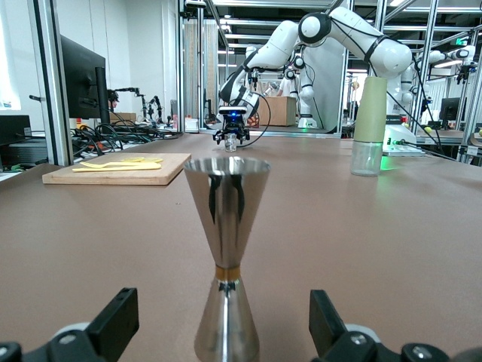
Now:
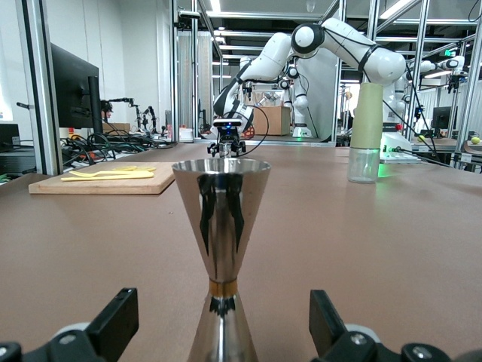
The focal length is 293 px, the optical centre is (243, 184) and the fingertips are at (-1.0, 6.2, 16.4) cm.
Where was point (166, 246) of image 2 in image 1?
[174, 236]
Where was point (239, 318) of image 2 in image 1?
[242, 301]
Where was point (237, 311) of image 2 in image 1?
[240, 294]
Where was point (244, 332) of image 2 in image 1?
[246, 313]
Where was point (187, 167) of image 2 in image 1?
[196, 166]
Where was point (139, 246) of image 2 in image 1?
[149, 235]
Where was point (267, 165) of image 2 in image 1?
[268, 165]
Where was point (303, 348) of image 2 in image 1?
[300, 328]
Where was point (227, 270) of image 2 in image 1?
[231, 257]
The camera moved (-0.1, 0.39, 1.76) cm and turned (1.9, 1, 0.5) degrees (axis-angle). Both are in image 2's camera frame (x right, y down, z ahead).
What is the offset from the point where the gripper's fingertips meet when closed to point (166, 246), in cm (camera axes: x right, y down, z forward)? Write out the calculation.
Match in image 1: (174, 236)
Lens distortion: small
With the camera's turn undone = (174, 236) rotated by (-1.9, -1, -0.5) degrees = (169, 247)
Shift in x = 169 - 166 = 3 px, too small to triangulate
Estimated depth ≈ 32.2 cm
Right of the camera = (x - centre x) × depth / focal length = (166 - 243) × 32.2 / 293 = -8.5 cm
Down from the camera = (y - centre y) × depth / focal length = (246 - 184) × 32.2 / 293 = 6.8 cm
Offset = (right, down, depth) - fingertips = (-8.5, 6.8, 32.2) - (-1.0, 6.2, 16.4) = (-7.5, 0.6, 15.8) cm
Between the fingers? no
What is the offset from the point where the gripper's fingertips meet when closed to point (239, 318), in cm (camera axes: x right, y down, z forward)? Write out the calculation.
Match in image 1: (242, 301)
Lens distortion: small
With the camera's turn undone = (242, 301) rotated by (-1.9, -1, -0.5) degrees = (238, 312)
Shift in y = 312 - 318 = -6 px, too small to triangulate
Estimated depth ≈ 15.2 cm
Right of the camera = (x - centre x) × depth / focal length = (239 - 243) × 15.2 / 293 = -0.2 cm
Down from the camera = (y - centre y) × depth / focal length = (318 - 184) × 15.2 / 293 = 7.0 cm
Offset = (right, down, depth) - fingertips = (-0.2, 7.0, 15.2) - (-1.0, 6.2, 16.4) = (0.8, 0.8, -1.2) cm
Between the fingers? yes
